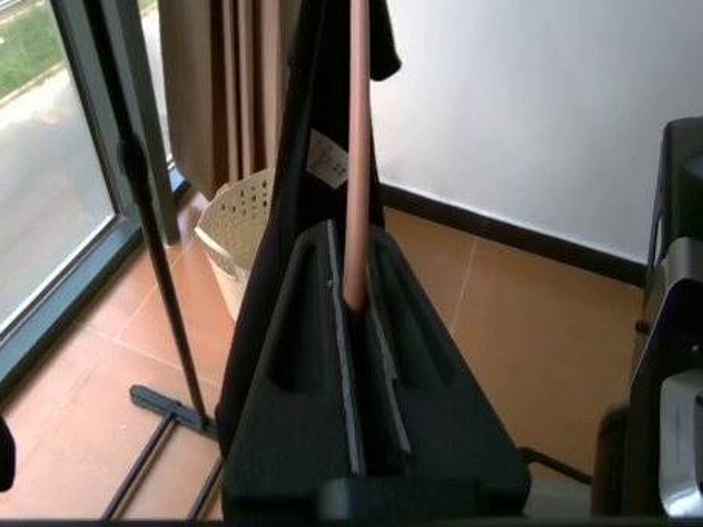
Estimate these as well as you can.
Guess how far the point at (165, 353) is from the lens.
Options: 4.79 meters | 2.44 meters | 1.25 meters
1.25 meters
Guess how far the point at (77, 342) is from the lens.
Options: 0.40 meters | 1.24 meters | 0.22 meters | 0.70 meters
1.24 meters
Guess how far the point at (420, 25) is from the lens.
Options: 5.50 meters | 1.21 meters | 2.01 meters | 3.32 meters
1.21 meters
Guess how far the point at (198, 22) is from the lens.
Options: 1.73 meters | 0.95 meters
0.95 meters
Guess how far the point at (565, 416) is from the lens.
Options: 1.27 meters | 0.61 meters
1.27 meters
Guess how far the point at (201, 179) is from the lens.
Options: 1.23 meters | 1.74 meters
1.23 meters
